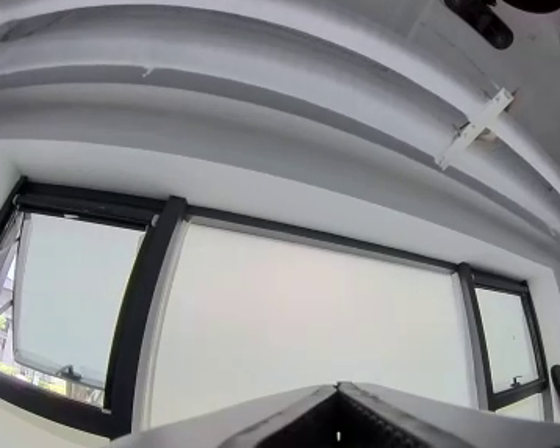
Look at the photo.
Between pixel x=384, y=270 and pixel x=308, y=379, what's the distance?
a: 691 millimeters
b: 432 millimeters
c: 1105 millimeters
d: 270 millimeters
a
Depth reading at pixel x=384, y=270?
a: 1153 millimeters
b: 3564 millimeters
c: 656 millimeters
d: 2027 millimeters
a
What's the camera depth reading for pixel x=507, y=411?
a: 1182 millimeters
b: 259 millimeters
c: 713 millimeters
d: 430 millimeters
c
